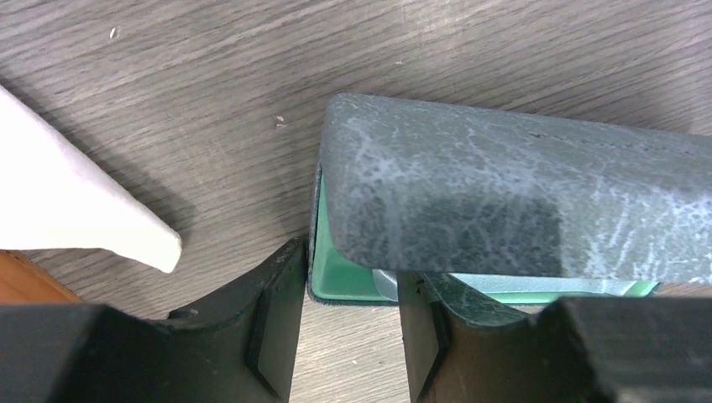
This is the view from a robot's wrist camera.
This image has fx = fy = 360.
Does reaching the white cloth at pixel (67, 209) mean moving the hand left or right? Left.
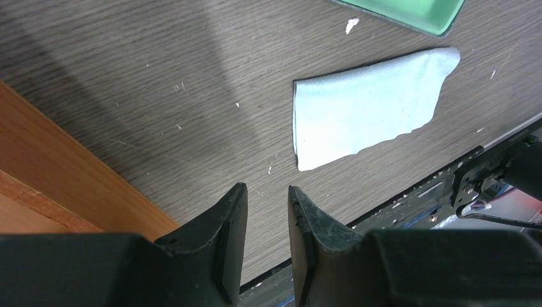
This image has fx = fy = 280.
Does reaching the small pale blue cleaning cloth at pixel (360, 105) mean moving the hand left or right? Right.
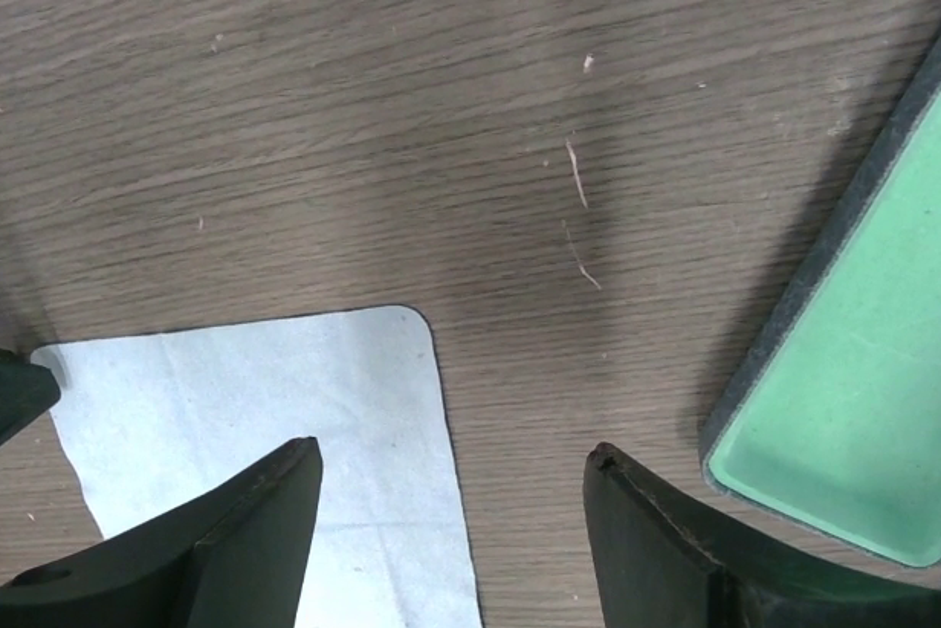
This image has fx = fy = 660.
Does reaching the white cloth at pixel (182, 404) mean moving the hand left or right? Left.
